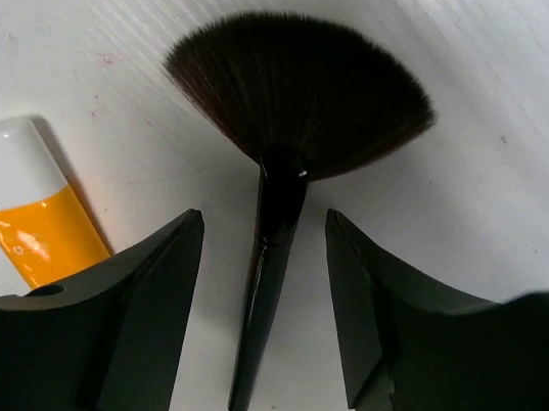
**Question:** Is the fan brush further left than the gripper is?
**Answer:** No.

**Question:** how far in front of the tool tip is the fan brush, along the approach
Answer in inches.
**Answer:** 0.3 inches.

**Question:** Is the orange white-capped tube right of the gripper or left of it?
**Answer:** Left.

